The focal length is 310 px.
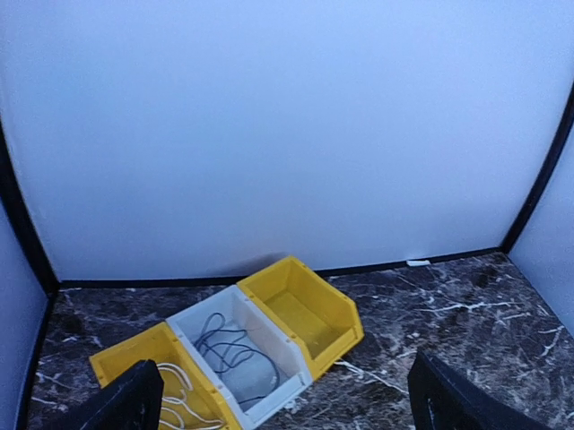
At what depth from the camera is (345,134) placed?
47.1 centimetres

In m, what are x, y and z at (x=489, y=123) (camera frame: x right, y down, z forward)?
(0.432, -0.192, 0.514)

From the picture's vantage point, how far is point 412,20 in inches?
14.68

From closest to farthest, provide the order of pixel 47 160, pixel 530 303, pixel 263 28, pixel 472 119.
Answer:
pixel 263 28, pixel 47 160, pixel 472 119, pixel 530 303

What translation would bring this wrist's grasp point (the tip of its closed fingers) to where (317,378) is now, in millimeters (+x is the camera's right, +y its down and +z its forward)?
(50, 173, 296)

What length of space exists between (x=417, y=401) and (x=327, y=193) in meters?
0.46

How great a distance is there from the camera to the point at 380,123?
1.542 ft

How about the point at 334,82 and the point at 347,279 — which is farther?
the point at 347,279

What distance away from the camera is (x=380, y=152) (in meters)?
0.51

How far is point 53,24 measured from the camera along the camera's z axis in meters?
0.27

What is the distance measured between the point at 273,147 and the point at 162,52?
21.3 centimetres

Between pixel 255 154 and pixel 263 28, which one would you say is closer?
pixel 263 28

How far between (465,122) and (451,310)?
14.92 inches

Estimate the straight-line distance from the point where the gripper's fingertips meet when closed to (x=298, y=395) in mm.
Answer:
365

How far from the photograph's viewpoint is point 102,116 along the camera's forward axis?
0.37 metres

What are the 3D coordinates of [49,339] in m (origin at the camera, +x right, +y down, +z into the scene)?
(-0.385, 0.207, 0.386)

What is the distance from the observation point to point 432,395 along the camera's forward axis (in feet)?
0.26

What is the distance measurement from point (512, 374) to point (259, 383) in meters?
0.48

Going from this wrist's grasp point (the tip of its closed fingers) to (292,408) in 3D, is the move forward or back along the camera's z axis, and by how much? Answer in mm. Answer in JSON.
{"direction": "forward", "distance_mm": 284}

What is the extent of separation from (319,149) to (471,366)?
475 millimetres

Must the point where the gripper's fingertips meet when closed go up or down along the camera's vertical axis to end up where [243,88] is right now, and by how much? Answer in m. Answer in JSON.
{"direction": "up", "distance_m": 0.229}

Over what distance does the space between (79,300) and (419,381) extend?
1.864ft

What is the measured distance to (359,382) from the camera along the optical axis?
41.5cm

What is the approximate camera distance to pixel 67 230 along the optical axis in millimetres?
455

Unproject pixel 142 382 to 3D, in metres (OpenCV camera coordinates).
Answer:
(-0.045, 0.054, 0.083)

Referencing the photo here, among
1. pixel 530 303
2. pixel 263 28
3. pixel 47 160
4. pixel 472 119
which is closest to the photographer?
pixel 263 28

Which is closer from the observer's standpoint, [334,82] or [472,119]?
[334,82]
